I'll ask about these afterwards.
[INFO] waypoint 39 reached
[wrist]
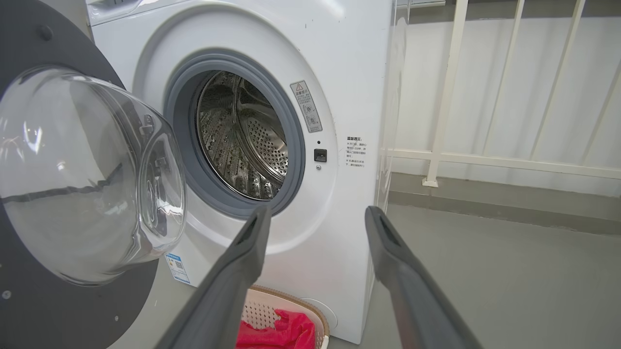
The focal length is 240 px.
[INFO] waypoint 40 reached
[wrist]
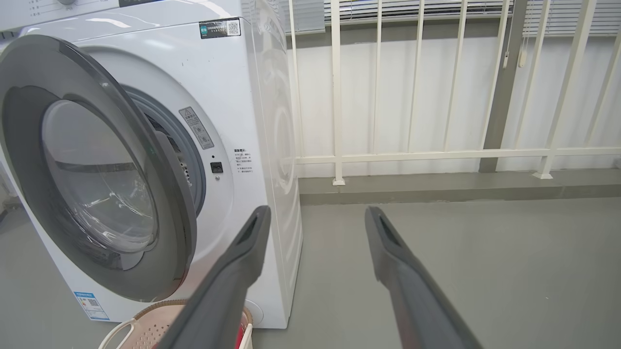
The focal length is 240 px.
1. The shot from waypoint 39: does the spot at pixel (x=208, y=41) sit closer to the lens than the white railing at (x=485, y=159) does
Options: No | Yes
Yes
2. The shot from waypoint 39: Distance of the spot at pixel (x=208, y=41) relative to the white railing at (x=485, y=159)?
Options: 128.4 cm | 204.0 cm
128.4 cm
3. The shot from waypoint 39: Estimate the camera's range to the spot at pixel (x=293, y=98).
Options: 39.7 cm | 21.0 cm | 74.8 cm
39.7 cm
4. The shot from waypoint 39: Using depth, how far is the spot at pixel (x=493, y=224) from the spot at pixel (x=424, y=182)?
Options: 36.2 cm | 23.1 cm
36.2 cm
